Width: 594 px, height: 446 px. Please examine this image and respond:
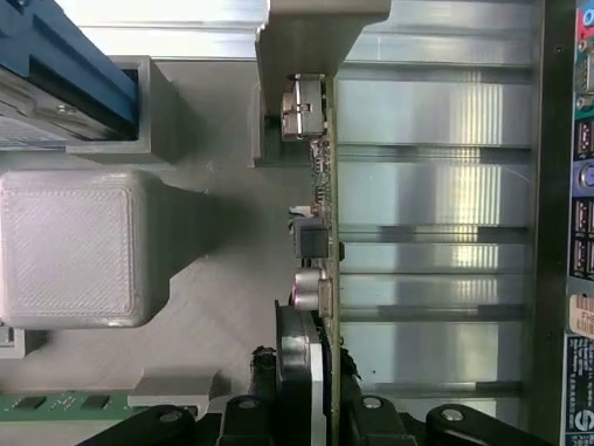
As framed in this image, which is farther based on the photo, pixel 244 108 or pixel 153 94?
pixel 244 108

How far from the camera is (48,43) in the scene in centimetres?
10.8

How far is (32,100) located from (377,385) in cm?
19.4

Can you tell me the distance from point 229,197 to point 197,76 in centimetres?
5.9

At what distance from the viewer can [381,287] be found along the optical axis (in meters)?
0.230

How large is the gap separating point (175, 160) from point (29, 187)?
14.0 cm

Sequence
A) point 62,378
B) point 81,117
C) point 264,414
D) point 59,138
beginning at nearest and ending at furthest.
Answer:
point 264,414, point 81,117, point 59,138, point 62,378

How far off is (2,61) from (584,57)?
8.80 inches

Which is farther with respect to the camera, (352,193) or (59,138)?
(352,193)

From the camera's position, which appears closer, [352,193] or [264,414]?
[264,414]

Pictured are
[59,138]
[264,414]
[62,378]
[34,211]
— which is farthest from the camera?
[62,378]

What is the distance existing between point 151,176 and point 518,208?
0.201 m

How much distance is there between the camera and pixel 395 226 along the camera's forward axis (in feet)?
0.753

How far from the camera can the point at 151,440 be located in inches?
3.51

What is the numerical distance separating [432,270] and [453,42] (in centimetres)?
11.2

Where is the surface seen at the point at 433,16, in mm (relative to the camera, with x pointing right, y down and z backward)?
(66, -100, -227)

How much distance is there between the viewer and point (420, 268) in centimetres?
23.1

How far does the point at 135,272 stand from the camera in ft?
0.261

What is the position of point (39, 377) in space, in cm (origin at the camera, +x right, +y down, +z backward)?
(-12.4, 7.4, -21.5)

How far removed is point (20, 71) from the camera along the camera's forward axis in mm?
98

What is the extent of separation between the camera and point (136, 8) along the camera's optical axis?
21.9 cm

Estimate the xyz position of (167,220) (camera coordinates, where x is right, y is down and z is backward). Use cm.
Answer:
(-2.7, 0.0, -9.5)

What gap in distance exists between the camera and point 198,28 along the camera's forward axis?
0.723ft
